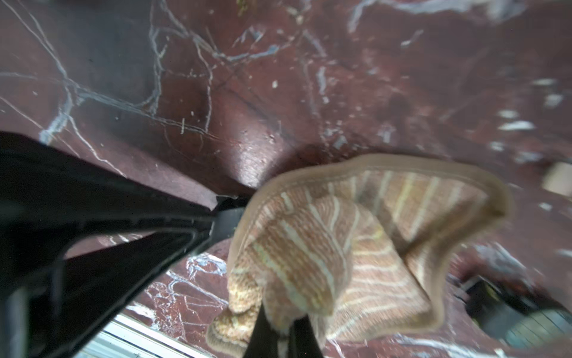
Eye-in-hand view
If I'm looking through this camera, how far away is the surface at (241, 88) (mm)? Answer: The depth is 105mm.
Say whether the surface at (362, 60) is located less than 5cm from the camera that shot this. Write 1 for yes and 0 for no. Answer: 0
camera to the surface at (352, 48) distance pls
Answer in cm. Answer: 9.1cm.
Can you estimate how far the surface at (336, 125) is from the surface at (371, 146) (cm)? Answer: Roughly 2.2cm in a straight line.
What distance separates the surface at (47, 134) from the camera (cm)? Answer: Looks like 13.2cm.
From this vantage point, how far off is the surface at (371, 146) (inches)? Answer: It's about 4.2in away.
